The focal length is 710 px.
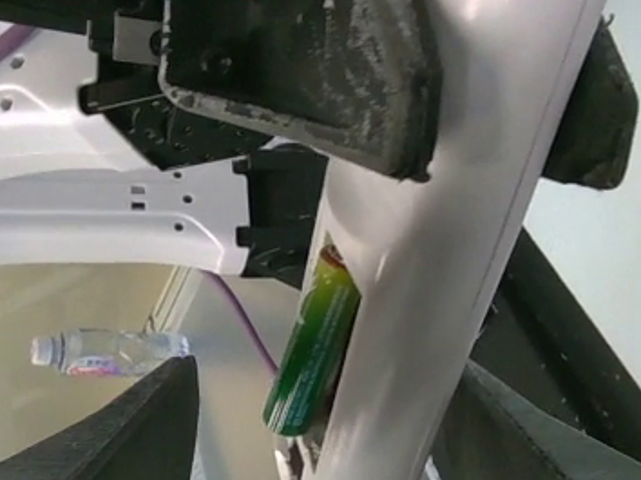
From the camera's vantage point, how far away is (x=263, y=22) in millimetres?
124

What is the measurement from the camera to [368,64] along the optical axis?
0.285 feet

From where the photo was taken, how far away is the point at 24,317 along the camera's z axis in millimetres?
955

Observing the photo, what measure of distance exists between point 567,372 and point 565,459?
0.349 metres

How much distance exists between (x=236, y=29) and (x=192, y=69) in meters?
0.012

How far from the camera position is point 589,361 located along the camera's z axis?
39.9 cm

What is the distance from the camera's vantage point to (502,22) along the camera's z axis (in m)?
0.086

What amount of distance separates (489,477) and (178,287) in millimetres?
869

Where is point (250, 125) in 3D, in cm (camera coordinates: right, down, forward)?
(-1.1, -1.8, 11.7)

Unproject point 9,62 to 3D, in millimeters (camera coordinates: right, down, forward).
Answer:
(-128, -73, 295)

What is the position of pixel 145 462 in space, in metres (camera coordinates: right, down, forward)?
(-0.026, 0.033, 0.102)

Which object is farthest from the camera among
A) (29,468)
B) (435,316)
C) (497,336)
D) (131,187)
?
(497,336)

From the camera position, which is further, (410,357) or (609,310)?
(609,310)

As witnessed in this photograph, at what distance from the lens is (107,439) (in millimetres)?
94

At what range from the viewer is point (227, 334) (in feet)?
2.624

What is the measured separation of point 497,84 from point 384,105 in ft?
0.056

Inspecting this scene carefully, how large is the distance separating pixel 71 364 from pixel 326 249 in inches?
29.23

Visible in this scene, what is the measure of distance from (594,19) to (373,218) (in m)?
0.043

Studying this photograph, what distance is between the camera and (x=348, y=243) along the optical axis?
120 mm

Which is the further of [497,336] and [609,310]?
[497,336]

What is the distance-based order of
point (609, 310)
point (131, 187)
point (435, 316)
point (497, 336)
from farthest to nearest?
point (497, 336), point (131, 187), point (609, 310), point (435, 316)

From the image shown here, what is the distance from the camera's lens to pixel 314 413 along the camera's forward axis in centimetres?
13.9

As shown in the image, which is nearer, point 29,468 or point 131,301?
point 29,468
